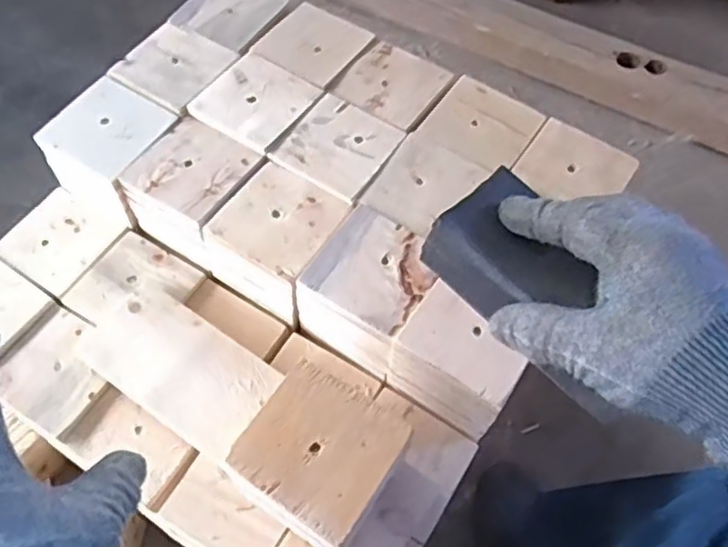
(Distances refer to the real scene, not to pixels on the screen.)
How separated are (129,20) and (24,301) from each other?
80.6 centimetres

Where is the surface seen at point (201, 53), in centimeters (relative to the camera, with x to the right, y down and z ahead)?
(-15.5, -21.1, 62.4)

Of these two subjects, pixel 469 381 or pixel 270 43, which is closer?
pixel 469 381

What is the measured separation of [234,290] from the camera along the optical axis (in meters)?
0.588

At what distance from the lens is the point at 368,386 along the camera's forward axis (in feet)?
1.795

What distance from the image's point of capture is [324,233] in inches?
20.88

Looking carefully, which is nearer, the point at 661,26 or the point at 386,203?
the point at 386,203

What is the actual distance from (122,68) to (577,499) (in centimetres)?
58.0

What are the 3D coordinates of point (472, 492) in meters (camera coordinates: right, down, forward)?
(0.130, 0.262, 0.783)

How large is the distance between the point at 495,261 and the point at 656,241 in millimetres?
83

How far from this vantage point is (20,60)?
45.52 inches

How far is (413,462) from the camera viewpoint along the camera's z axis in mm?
511

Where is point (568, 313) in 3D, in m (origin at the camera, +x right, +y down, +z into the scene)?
(0.101, 0.020, 0.322)

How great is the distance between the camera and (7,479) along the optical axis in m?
0.272

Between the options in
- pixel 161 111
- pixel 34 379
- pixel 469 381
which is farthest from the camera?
pixel 161 111

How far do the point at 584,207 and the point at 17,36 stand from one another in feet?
3.931

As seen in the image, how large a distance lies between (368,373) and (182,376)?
152 mm

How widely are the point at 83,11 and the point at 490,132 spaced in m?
0.966

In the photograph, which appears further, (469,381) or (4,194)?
(4,194)

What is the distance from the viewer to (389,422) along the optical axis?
0.416m

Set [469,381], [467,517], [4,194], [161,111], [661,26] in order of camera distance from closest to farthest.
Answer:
[469,381] < [161,111] < [467,517] < [4,194] < [661,26]

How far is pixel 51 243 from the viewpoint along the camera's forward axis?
604 mm

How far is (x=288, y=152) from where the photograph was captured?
0.568 metres
